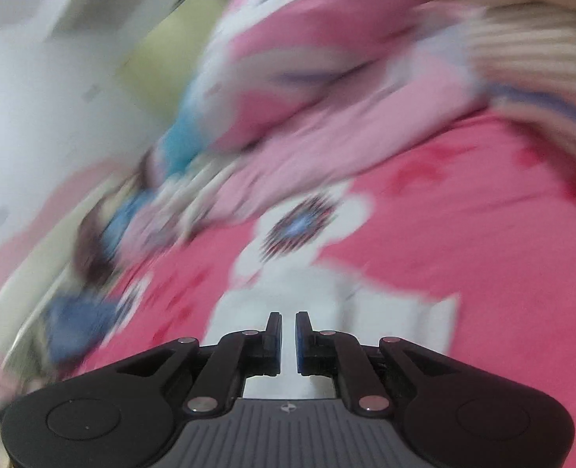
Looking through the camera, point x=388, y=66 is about 46.1 cm away.
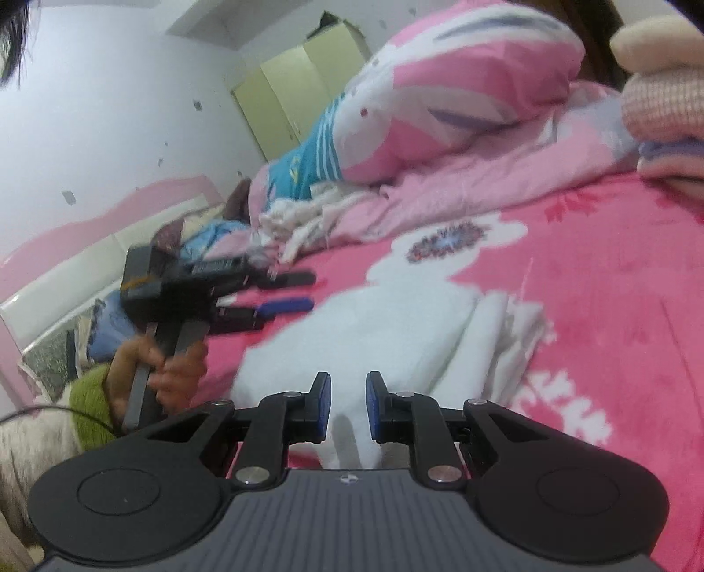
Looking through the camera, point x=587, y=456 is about 5.3 cm away.
